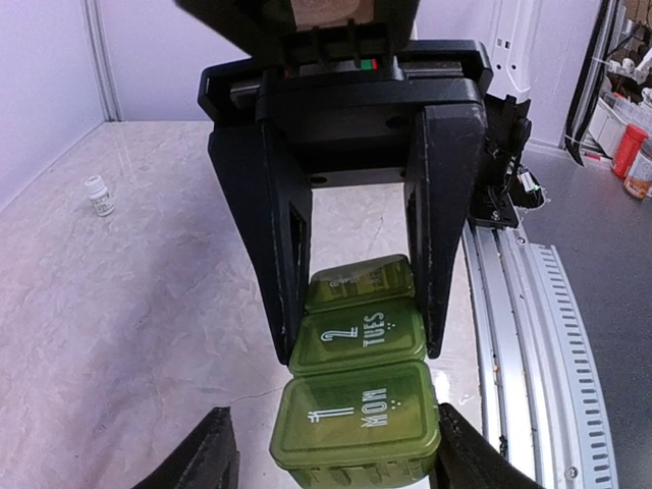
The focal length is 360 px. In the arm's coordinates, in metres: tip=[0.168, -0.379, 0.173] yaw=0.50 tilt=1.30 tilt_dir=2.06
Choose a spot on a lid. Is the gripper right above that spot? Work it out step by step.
Lid: pixel (368, 417)
Going straight down, the gripper lands at: (331, 422)
Offset right in the image ≈ 0.008 m
Offset up in the image ≈ -0.006 m
Image right, in the arm's axes = (cos(yaw), sin(yaw)) = (cos(0.50), sin(0.50)) = (0.878, 0.479)
Image up, in the arm's axes = (-sin(yaw), cos(yaw)) = (-0.479, 0.878)
Move = offset right × image right + offset up × image up = 0.008 × (0.878, 0.479) + (-0.006) × (-0.479, 0.878) = (0.010, -0.001) m
Target = tip + move = (0.168, -0.379) + (0.010, -0.001) = (0.178, -0.380) m
Length of the move = √(0.010² + (-0.001)²) = 0.010 m
Lined up (within 0.02 m)? 0.010 < 0.02, so yes
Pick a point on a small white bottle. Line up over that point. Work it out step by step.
Small white bottle: pixel (98, 194)
Going straight down, the gripper lands at: (331, 422)
Offset right in the image ≈ -0.295 m
Offset up in the image ≈ 0.309 m
Image right, in the arm's axes = (cos(yaw), sin(yaw)) = (cos(0.50), sin(0.50)) = (0.878, 0.479)
Image up, in the arm's axes = (-sin(yaw), cos(yaw)) = (-0.479, 0.878)
Move = offset right × image right + offset up × image up = -0.295 × (0.878, 0.479) + 0.309 × (-0.479, 0.878) = (-0.407, 0.130) m
Target = tip + move = (0.168, -0.379) + (-0.407, 0.130) = (-0.239, -0.249) m
Length of the move = √((-0.407)² + 0.130²) = 0.427 m
Lined up already (within 0.02 m)? 0.427 ≥ 0.02, so no
